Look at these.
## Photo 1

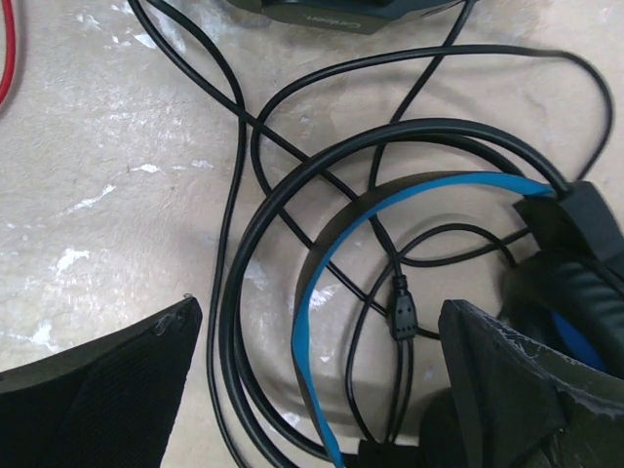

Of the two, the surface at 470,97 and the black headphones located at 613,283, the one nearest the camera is the black headphones located at 613,283.
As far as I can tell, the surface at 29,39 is 17.5 centimetres from the camera.
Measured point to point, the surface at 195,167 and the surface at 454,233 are 13.7 centimetres apart.
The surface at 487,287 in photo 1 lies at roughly 23.3 centimetres from the camera.
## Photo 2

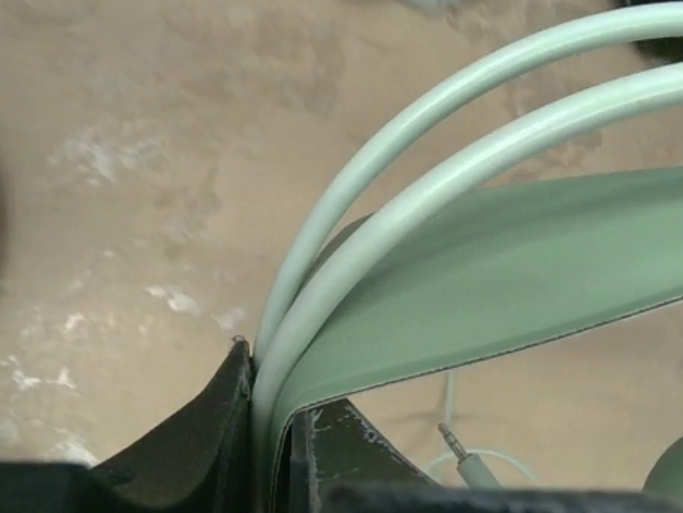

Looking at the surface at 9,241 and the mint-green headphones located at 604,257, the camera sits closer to the mint-green headphones located at 604,257.
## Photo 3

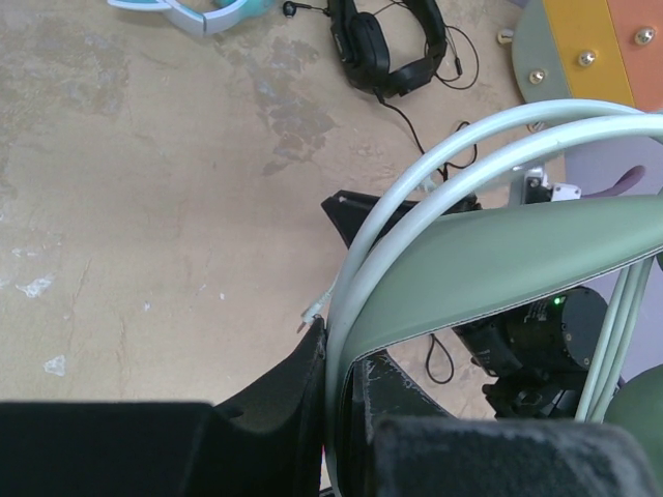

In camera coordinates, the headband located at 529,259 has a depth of 11.0 centimetres.
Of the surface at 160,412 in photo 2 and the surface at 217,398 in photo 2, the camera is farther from the surface at 160,412 in photo 2.
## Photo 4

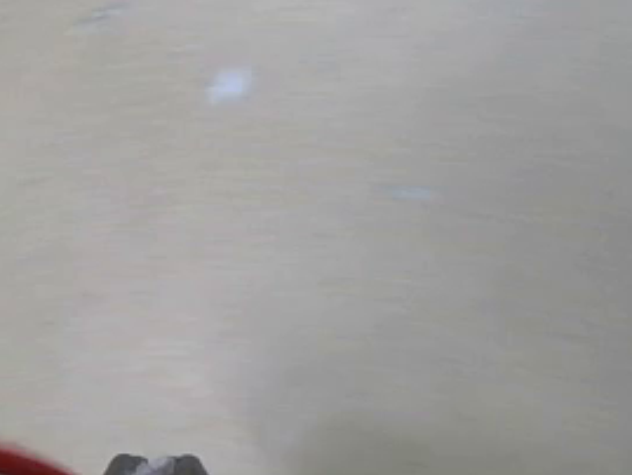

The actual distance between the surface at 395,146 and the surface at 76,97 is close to 6.3 centimetres.
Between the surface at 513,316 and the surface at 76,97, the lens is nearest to the surface at 513,316.
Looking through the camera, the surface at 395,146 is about 17.5 centimetres away.
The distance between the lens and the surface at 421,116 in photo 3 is 62.0 centimetres.
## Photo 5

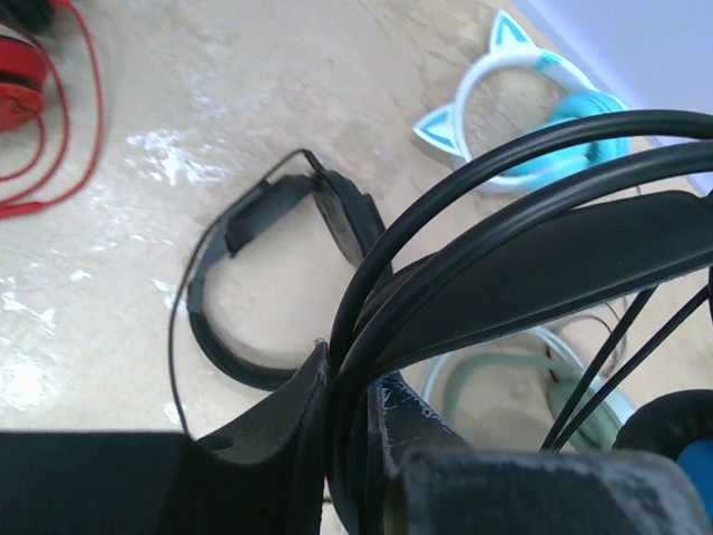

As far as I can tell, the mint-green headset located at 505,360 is 50.8 centimetres from the camera.
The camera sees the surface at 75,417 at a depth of 38.8 centimetres.
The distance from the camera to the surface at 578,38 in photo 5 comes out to 52.4 centimetres.
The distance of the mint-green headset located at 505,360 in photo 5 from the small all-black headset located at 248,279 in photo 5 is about 28.2 centimetres.
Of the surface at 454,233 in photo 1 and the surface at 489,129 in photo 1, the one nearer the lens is the surface at 489,129 in photo 1.
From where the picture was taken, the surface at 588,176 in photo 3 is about 78.0 centimetres away.
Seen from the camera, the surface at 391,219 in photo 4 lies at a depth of 17.3 centimetres.
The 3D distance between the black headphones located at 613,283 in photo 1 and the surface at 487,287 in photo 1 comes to 7.8 centimetres.
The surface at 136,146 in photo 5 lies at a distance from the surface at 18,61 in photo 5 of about 9.7 centimetres.
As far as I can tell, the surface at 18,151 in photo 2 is 44.3 centimetres from the camera.
